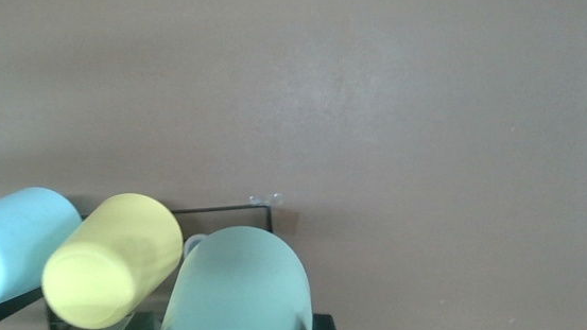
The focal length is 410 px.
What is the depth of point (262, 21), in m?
0.381
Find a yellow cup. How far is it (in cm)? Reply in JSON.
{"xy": [124, 250], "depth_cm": 25.3}
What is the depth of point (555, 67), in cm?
37.2
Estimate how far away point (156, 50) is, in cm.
38.8
